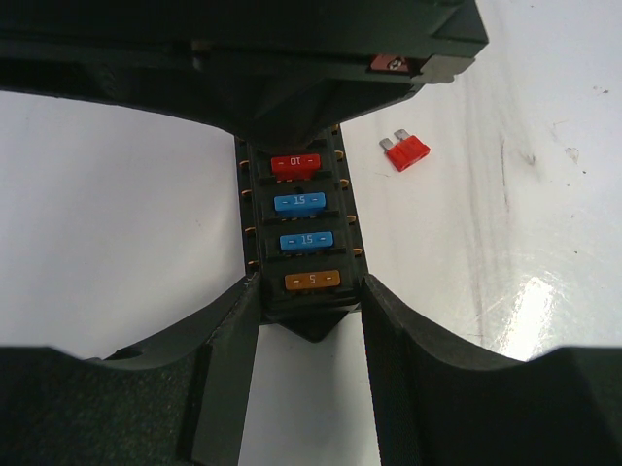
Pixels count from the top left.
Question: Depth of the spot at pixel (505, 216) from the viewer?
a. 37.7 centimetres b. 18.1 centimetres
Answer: b

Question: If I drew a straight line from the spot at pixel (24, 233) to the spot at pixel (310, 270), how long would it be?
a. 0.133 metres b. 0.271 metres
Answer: a

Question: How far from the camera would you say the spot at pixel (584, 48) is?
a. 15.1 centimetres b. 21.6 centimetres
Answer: b

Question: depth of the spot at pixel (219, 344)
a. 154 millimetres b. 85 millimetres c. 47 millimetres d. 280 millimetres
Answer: b

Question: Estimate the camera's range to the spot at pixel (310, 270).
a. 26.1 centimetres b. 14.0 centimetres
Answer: b

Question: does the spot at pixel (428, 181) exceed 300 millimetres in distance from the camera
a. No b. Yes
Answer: a

